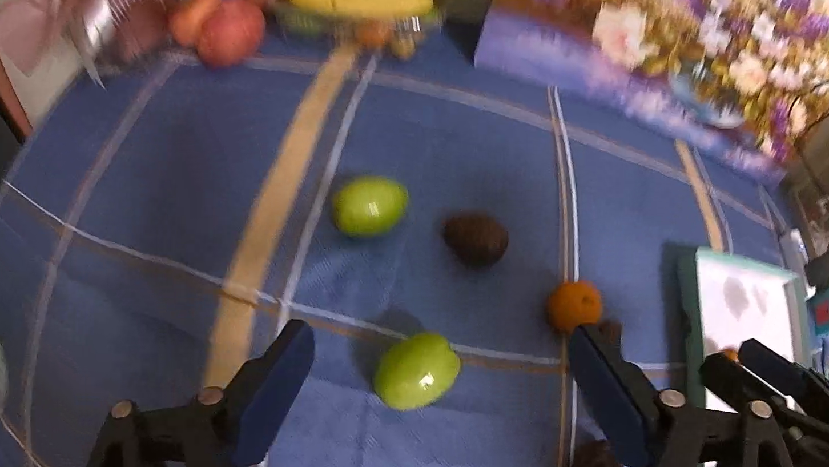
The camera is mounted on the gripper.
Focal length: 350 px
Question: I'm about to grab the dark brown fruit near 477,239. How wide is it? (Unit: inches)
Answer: 1.7

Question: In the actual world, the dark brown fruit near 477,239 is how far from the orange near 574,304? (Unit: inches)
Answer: 3.1

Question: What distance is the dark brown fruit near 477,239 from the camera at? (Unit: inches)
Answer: 9.0

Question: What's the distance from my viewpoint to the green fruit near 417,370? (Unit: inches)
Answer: 6.9

